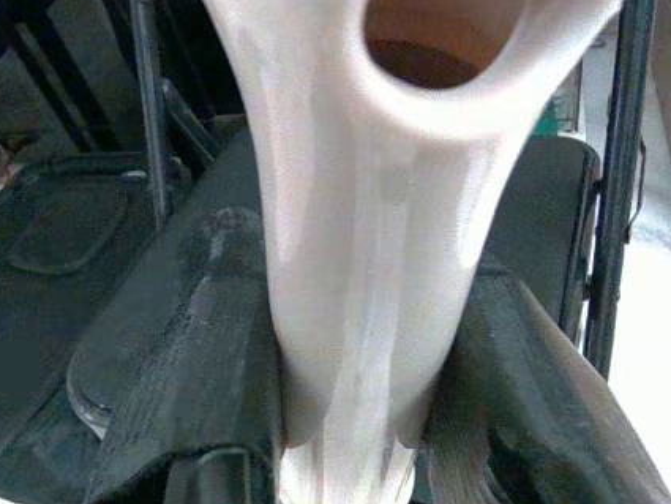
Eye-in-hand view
Pixel (644, 250) vs pixel (449, 329), which is nearer the lens?

Pixel (449, 329).

Pixel (37, 470) vs pixel (531, 321), which is nearer the lens?

Pixel (531, 321).

the camera and pixel (316, 384) more than 3.4 centimeters apart?

Yep.

